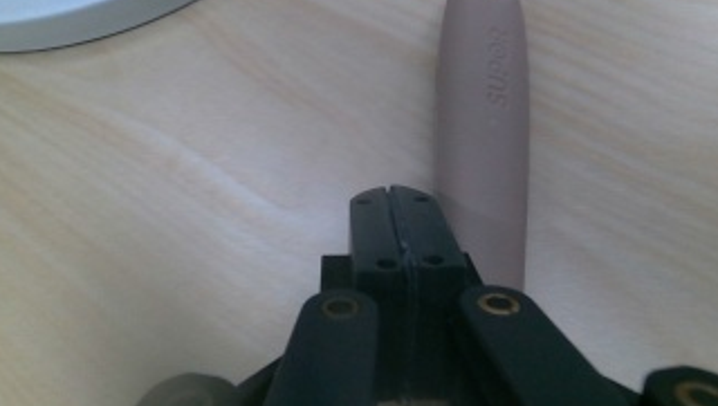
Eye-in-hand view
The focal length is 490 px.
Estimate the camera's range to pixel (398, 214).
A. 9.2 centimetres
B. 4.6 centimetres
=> A.
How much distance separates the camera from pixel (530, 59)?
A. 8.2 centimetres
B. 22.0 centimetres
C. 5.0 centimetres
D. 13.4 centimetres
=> D.
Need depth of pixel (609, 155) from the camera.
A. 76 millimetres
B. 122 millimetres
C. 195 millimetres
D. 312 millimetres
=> B.
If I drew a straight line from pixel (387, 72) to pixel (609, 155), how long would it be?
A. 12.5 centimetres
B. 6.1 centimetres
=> B.
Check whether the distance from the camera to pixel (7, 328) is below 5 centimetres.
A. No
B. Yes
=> A.
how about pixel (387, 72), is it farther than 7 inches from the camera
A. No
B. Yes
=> A.
